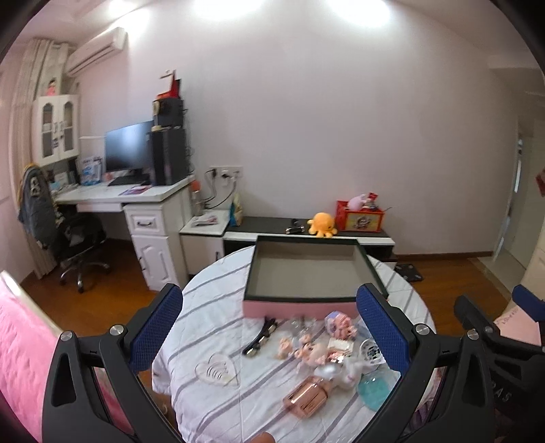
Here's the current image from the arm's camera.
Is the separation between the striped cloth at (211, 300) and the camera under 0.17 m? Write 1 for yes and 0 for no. 0
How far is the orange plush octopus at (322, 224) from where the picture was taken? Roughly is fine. 134 cm
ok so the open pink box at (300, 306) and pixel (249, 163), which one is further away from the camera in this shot pixel (249, 163)
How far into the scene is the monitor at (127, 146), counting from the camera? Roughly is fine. 130 cm
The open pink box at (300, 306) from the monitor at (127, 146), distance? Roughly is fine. 168 cm
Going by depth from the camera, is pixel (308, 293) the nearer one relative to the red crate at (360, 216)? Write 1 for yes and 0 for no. 1
